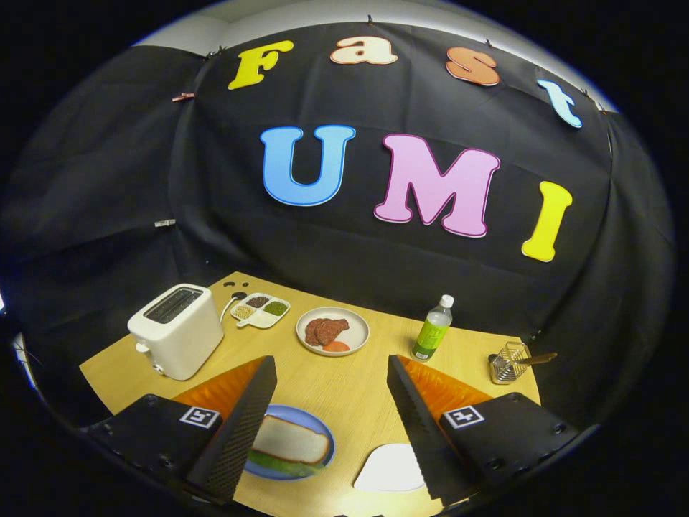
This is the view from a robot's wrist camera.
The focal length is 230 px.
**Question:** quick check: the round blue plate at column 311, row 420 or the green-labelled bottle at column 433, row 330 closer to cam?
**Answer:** The round blue plate

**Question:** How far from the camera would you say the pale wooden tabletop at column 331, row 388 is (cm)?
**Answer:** 45 cm

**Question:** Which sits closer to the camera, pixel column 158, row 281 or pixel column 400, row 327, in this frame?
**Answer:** Pixel column 400, row 327

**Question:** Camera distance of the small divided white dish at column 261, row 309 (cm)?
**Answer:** 69 cm

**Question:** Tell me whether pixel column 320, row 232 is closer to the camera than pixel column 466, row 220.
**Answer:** No

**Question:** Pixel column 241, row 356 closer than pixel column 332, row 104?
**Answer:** Yes

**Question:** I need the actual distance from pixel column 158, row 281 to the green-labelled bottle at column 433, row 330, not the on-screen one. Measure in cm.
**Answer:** 114 cm

